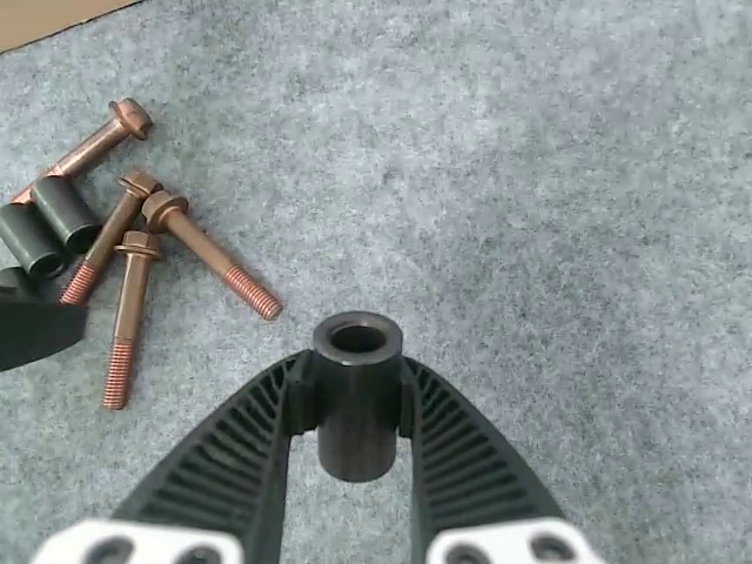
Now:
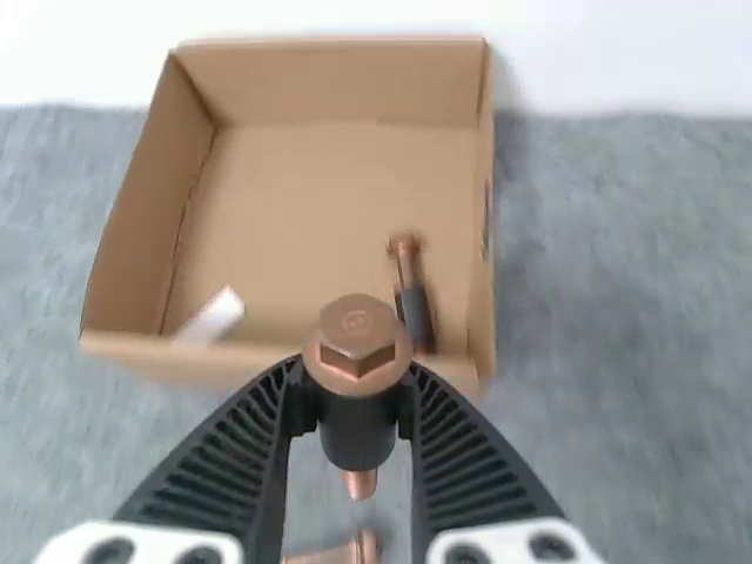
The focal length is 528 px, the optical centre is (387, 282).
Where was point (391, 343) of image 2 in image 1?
moved
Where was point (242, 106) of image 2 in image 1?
out of view
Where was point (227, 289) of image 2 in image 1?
out of view
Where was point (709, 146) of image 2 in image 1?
out of view
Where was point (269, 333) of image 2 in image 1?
out of view
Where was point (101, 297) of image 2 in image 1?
out of view
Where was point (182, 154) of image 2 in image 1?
out of view
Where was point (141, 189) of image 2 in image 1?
out of view
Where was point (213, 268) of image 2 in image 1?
out of view
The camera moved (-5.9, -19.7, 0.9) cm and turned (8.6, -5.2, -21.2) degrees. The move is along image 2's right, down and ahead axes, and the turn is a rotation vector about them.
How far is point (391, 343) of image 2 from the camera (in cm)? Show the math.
Same point in image 1: it moved, so can't triangulate
Estimated depth ~ 11.0 cm
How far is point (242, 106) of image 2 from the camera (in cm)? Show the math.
Same point in image 1: out of view, so can't triangulate
Estimated depth ~ 36.4 cm
